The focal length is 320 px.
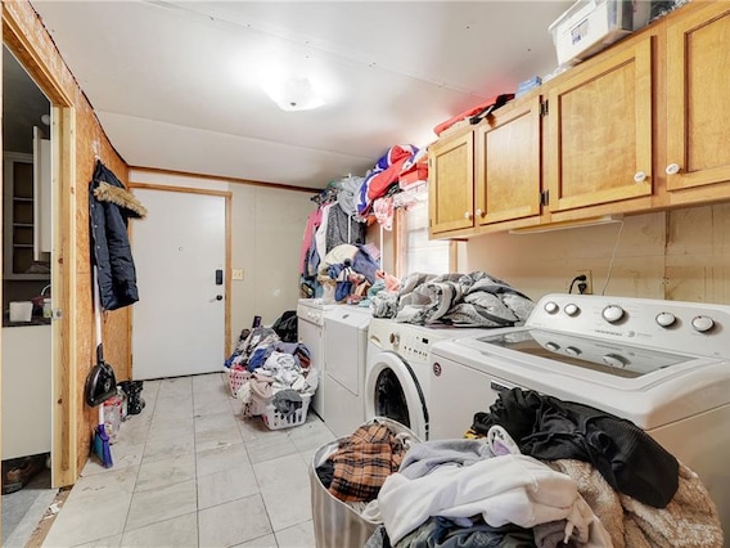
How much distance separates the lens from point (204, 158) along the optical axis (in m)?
2.98

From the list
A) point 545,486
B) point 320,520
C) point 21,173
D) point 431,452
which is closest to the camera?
point 545,486

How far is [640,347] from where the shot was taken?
3.63 ft

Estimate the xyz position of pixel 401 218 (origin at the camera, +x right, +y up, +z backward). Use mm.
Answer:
(327, 511, -2962)

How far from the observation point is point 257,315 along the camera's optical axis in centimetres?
376

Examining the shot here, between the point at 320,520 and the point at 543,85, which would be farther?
the point at 543,85

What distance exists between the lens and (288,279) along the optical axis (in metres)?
3.97

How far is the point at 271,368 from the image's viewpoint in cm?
249

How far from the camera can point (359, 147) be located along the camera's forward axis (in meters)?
2.73

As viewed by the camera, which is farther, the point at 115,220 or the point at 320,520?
the point at 115,220

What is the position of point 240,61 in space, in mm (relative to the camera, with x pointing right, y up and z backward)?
(-626, 1068, -1603)

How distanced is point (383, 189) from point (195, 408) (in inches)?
94.6

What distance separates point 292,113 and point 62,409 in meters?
2.15

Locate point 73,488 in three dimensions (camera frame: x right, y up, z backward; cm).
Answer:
(-154, -113, -166)

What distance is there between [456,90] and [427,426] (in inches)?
70.8

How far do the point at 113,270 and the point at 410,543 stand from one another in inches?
96.8

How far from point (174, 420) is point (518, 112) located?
3027mm

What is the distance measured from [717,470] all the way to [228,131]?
9.62 ft

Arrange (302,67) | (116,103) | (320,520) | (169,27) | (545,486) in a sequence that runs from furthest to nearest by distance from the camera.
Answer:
(116,103) > (302,67) > (169,27) > (320,520) > (545,486)

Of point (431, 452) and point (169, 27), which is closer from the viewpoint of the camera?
point (431, 452)

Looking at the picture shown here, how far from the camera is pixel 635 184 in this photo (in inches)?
43.7

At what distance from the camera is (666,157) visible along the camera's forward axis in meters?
1.04

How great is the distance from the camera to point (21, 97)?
2.00 m
